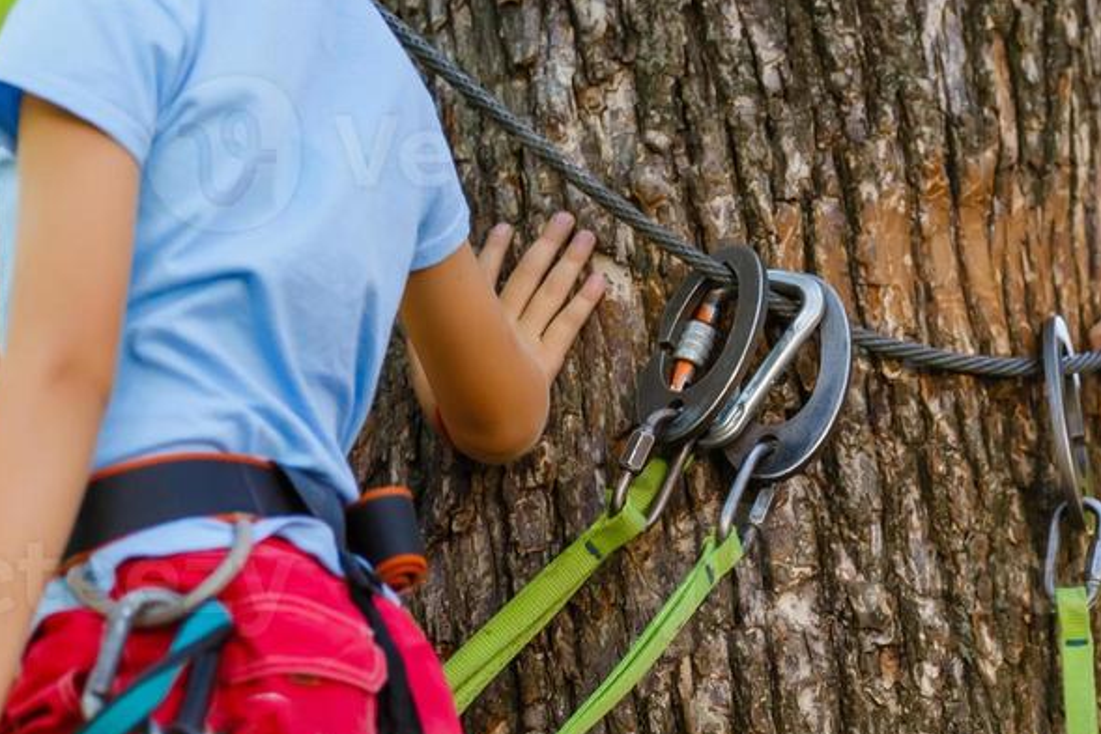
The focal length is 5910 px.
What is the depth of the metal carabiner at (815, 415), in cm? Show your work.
Edges: (818, 276), (721, 540)
True span: about 28.1 cm
Apparent span = sqrt((818 - 721)^2 + (540 - 276)^2) = 281 px
Depth = focal length * true span / apparent span = 5910 * 28.1 / 281 = 591.0 cm
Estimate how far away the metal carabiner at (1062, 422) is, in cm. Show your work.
Edges: (1051, 317), (1078, 504)
True span: about 19.4 cm
Apparent span = sqrt((1078 - 1051)^2 + (504 - 317)^2) = 189 px
Depth = focal length * true span / apparent span = 5910 * 19.4 / 189 = 606.6 cm
